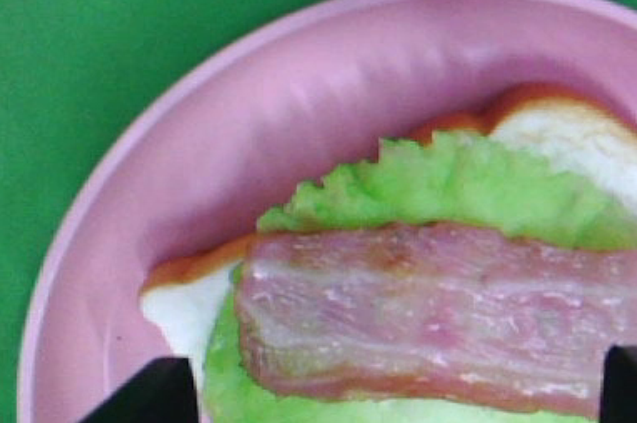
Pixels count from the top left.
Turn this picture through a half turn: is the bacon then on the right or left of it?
left
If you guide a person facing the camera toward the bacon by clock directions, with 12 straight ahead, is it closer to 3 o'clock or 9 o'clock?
9 o'clock
